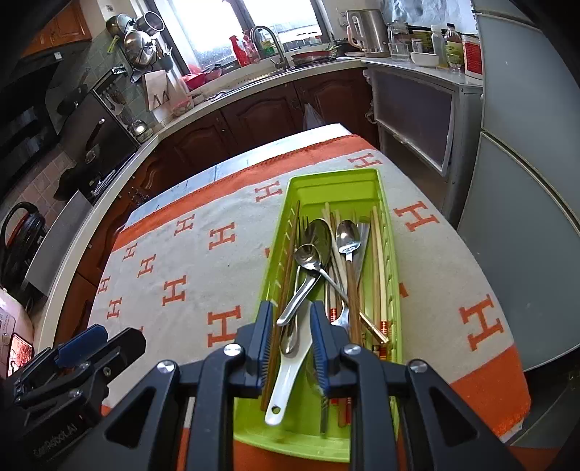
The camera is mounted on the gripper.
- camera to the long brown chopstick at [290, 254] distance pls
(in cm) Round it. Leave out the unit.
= 24
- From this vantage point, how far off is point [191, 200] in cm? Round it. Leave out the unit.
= 44
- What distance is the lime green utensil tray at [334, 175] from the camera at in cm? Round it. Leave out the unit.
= 27
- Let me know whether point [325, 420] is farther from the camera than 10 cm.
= yes
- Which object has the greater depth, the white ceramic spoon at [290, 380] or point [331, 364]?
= white ceramic spoon at [290, 380]
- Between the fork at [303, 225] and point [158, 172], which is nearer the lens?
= fork at [303, 225]
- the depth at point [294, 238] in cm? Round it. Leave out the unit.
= 25
